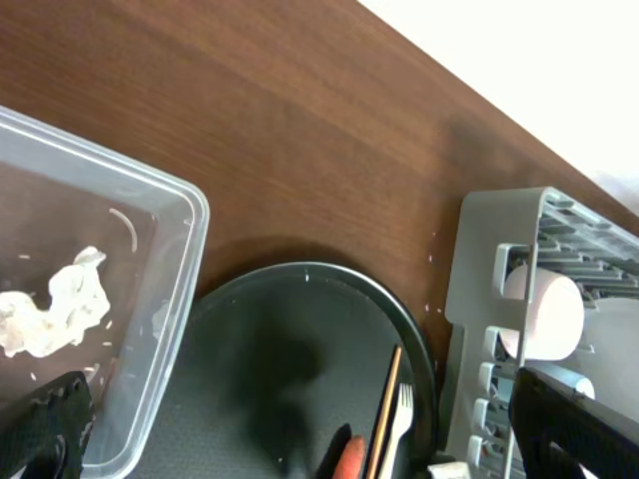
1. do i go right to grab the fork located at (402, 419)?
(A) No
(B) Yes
(B) Yes
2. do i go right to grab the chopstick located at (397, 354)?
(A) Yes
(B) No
(A) Yes
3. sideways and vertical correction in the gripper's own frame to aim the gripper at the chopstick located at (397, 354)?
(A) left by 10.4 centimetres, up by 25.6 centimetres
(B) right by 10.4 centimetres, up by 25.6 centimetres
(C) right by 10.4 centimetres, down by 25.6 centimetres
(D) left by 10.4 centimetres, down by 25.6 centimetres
(C) right by 10.4 centimetres, down by 25.6 centimetres
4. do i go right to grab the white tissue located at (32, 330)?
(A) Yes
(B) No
(B) No
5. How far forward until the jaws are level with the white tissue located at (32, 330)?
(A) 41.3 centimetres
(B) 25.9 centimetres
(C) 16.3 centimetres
(C) 16.3 centimetres
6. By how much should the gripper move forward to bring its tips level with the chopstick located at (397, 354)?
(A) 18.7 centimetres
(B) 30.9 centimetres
(B) 30.9 centimetres
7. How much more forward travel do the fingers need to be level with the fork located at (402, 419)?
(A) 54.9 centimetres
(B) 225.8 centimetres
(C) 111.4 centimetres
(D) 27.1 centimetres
(D) 27.1 centimetres
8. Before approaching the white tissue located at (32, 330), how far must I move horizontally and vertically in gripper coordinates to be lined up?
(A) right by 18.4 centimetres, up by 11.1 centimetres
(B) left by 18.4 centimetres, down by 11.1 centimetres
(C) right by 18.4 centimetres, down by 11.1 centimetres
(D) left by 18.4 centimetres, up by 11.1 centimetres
(B) left by 18.4 centimetres, down by 11.1 centimetres
